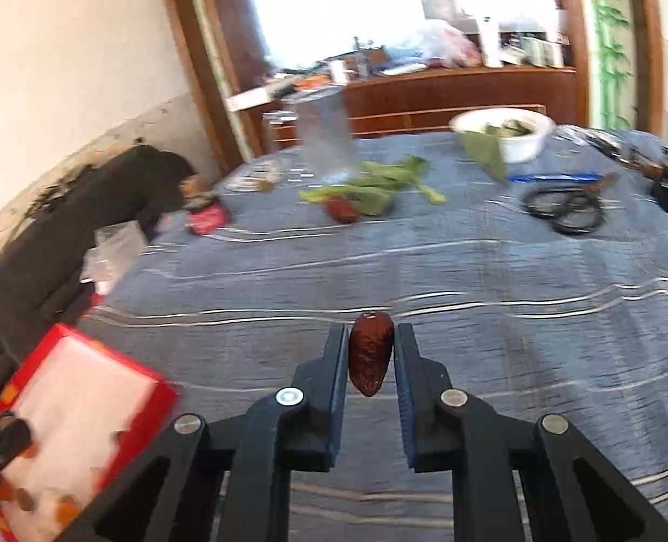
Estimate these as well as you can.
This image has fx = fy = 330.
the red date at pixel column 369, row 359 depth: 109 mm.
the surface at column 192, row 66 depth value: 1142 mm.
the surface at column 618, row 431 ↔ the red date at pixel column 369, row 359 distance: 157 mm.
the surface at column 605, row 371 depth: 152 mm.
